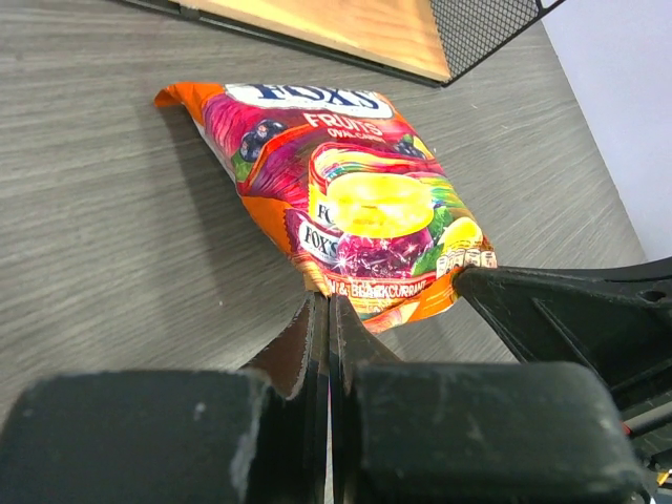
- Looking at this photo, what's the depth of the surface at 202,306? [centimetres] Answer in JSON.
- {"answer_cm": 18.9}
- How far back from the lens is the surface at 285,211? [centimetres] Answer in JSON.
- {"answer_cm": 15.4}
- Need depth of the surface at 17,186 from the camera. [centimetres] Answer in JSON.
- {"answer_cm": 15.8}
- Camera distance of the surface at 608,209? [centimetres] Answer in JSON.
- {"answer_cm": 53.2}
